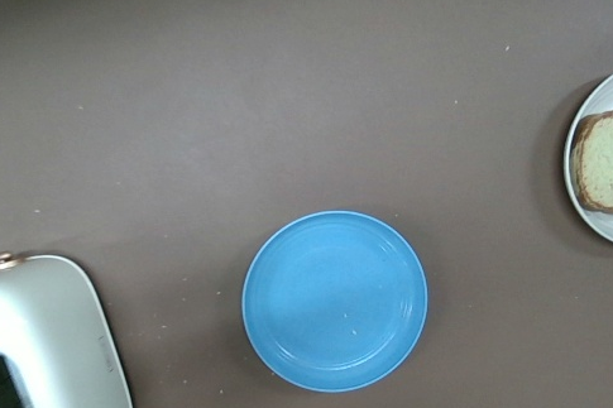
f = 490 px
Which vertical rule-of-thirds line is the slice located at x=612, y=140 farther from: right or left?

left

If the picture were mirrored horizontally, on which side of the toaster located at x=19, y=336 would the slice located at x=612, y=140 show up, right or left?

left

